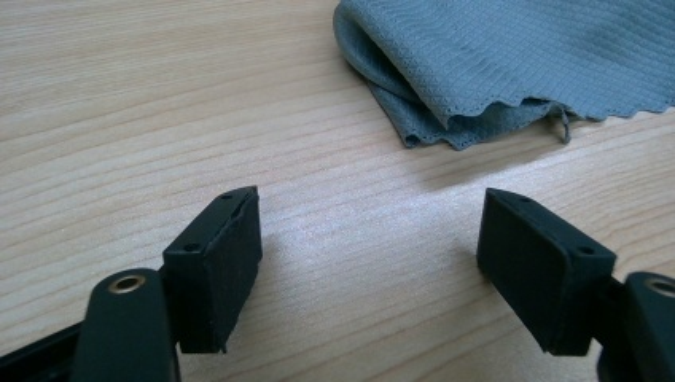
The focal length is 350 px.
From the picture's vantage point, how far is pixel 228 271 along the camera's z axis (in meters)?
0.070

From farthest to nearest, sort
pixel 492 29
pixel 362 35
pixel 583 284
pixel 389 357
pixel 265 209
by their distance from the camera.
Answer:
pixel 492 29 > pixel 362 35 > pixel 265 209 > pixel 389 357 > pixel 583 284

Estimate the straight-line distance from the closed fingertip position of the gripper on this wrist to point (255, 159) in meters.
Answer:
0.044

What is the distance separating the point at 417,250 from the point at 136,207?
3.62 inches

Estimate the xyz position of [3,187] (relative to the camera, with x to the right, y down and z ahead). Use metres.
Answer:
(-0.113, -0.002, 0.116)

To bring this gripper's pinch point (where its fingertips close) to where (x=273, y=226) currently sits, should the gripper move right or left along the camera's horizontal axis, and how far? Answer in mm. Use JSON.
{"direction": "left", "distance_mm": 30}

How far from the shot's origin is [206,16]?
16.5 cm

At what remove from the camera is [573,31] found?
0.159m

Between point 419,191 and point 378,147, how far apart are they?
0.023m

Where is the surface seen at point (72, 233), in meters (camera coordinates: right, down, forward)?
(-0.084, 0.013, 0.108)

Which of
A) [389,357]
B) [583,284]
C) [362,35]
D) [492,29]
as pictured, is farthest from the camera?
[492,29]

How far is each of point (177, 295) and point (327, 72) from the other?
0.111 m

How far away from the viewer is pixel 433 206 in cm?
11.4

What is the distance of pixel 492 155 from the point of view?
0.124m

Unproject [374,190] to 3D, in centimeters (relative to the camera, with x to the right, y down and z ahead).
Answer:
(1.3, 0.0, 11.7)

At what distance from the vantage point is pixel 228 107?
13.5 centimetres

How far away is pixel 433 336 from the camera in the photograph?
3.69 inches

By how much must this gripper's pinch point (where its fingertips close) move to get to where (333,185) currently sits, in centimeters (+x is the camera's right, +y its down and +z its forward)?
(-1.1, -0.9, 0.4)

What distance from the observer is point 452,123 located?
0.129 meters

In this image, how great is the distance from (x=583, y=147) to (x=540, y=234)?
8.1 centimetres

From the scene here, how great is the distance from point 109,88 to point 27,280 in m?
0.079

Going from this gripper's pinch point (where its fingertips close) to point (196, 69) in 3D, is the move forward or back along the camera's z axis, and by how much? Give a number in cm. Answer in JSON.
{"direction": "forward", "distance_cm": 3.3}

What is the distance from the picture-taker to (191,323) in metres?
0.065

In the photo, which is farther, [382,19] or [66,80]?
[66,80]

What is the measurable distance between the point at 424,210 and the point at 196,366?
0.079 meters

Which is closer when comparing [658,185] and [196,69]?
[658,185]

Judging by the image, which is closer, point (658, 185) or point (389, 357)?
point (389, 357)
